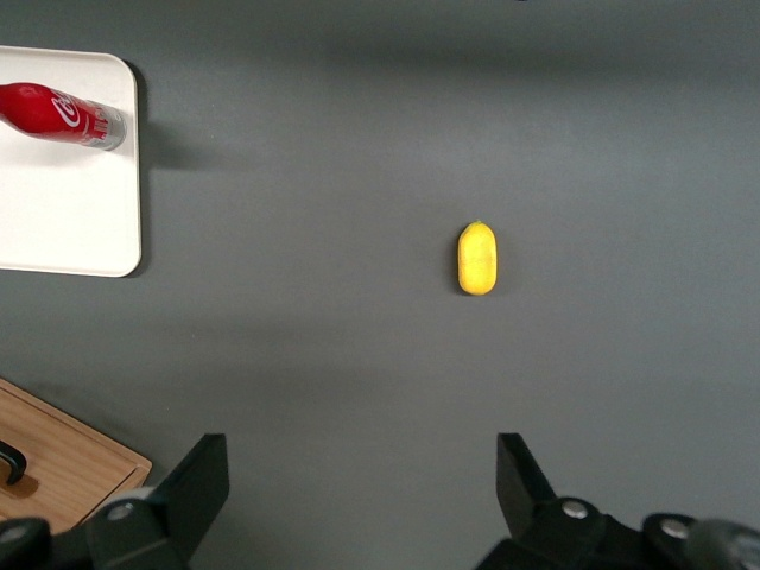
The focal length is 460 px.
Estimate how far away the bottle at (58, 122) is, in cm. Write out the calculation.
Physical size ≈ 4.7 cm
Opposite edges: (54, 139), (67, 94)
Size in pixels = sqrt((67 - 54)^2 + (139 - 94)^2) = 47 px
Distance = focal length * physical size / size in pixels = 460 * 4.7 / 47 = 46.0 cm
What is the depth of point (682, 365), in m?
0.598
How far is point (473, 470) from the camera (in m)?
0.626
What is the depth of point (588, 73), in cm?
53.6
